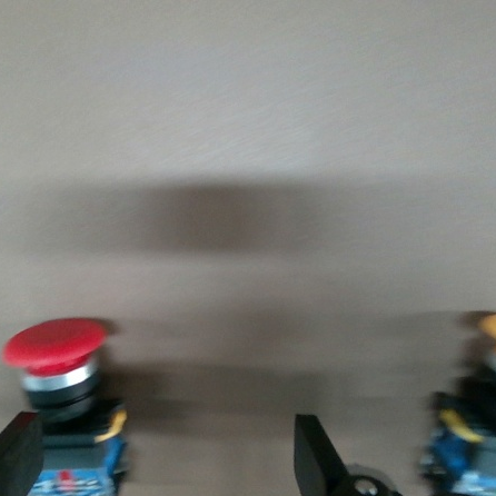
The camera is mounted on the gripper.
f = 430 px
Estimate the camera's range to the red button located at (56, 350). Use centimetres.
16.3
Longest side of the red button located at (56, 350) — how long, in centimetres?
4.0
